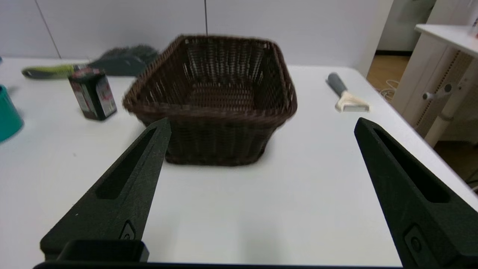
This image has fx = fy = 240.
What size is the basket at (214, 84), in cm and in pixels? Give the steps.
Real size ≈ 20.4 cm
Opposite edges: (125, 97), (296, 103)
Apparent size = √((296 - 125)² + (103 - 97)²) = 171 px
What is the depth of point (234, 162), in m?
0.34
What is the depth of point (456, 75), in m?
1.18
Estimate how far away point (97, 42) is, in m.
0.64
